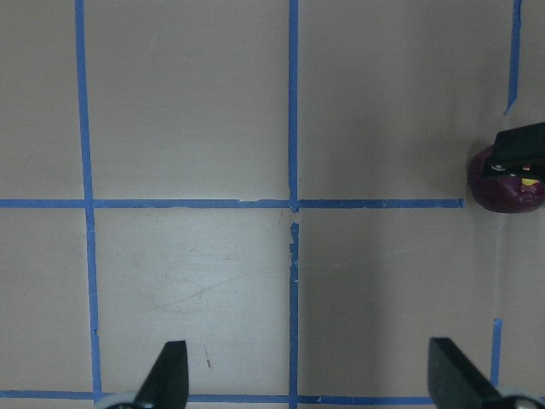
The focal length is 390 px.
I'm checking: the spot at pixel (309, 208) further than 20 cm from the camera? True or false? True.
Estimate the distance between the camera and the spot at pixel (312, 342). [centimeters] I'd say 47.0 cm.
Need depth of the spot at pixel (444, 116) from the camera. [centimeters] 43.9 cm.
What's the distance between the spot at pixel (174, 66) and the spot at pixel (67, 276), in centimeters? Straight line: 27.5 cm.
Give the 3D distance separating the spot at pixel (44, 165) and the spot at pixel (131, 343). [centimeters] Looks like 23.2 cm.
the depth at the spot at pixel (67, 276), in centimeters? The depth is 46.8 cm.
What depth does the camera see the spot at pixel (44, 165) at, in centimeters? The depth is 45.4 cm.
